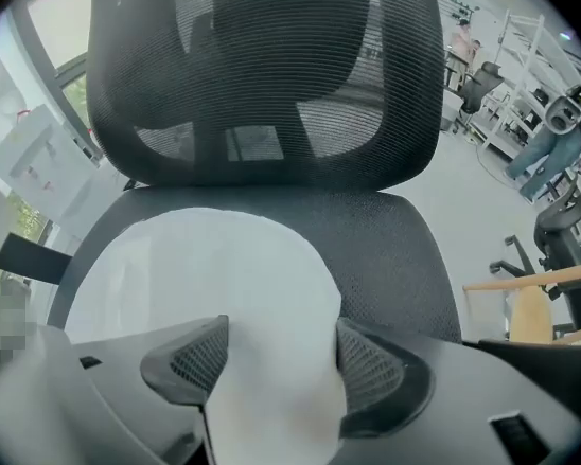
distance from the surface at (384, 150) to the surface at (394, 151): 13mm
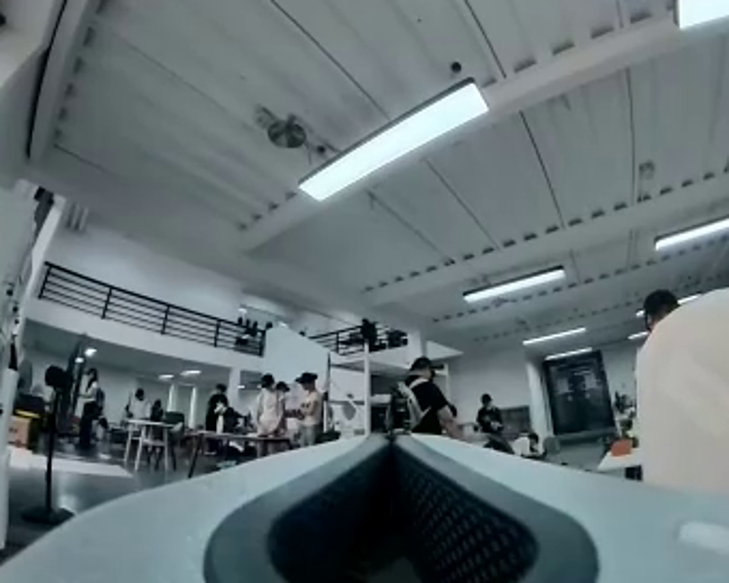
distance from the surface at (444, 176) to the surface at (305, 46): 1375mm
